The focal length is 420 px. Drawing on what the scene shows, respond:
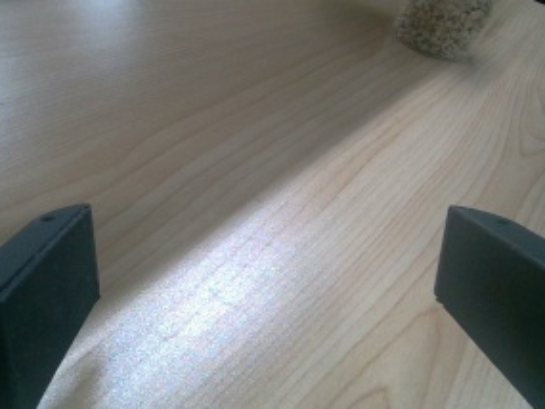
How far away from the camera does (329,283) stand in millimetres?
149

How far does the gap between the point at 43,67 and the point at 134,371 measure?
0.153 m

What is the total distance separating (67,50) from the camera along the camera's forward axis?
7.90 inches

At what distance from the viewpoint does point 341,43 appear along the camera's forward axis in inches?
11.31

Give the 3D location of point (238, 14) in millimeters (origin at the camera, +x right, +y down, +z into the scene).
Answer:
(-24, -130, 279)

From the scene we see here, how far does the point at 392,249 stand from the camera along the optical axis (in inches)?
6.65

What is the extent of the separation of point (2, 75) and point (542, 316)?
0.210 meters

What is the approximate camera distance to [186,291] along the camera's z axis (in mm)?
131

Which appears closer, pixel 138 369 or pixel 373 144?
pixel 138 369

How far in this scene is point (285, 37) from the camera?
0.894 ft

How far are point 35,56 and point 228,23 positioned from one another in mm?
123

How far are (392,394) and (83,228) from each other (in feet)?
0.333

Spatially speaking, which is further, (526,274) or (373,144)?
(373,144)

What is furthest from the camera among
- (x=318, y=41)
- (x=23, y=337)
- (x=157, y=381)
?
(x=318, y=41)

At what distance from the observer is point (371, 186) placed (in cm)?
19.3

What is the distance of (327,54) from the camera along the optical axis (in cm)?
27.0

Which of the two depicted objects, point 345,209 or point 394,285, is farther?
point 345,209

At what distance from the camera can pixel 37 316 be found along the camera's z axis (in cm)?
6.5

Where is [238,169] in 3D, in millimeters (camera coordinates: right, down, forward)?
(-15, -15, 176)

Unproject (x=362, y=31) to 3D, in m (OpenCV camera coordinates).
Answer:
(0.065, -0.127, 0.309)

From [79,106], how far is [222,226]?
0.088m

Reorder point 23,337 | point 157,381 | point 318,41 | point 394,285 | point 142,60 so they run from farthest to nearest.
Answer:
1. point 318,41
2. point 142,60
3. point 394,285
4. point 157,381
5. point 23,337

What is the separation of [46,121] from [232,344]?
4.70 inches
